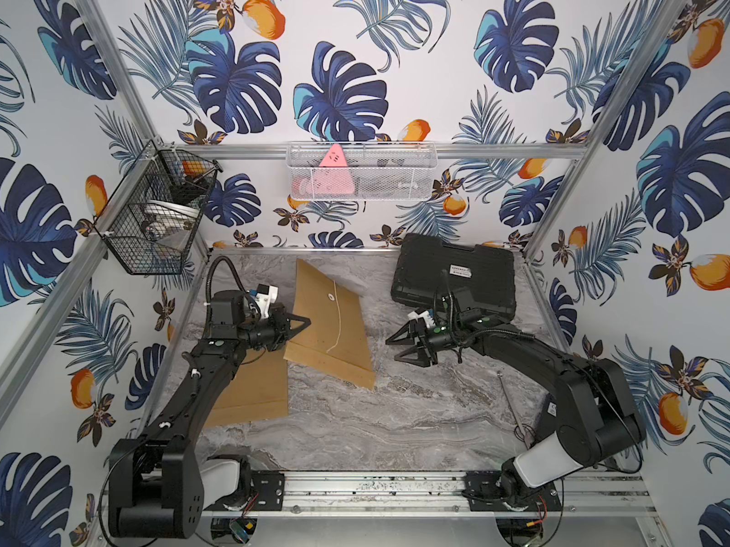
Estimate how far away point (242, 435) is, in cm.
84.2
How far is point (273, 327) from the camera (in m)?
0.728
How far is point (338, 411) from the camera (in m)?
0.878
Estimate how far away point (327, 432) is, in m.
0.849
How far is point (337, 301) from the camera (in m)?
0.937
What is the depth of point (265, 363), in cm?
72.0
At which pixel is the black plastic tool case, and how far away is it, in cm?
(479, 278), 106.8 cm
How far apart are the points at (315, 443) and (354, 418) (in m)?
0.113
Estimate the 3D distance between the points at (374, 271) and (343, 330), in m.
0.266
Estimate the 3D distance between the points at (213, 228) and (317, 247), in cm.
37.9
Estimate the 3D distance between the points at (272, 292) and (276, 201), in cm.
44.5
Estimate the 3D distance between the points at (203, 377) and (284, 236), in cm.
78.7
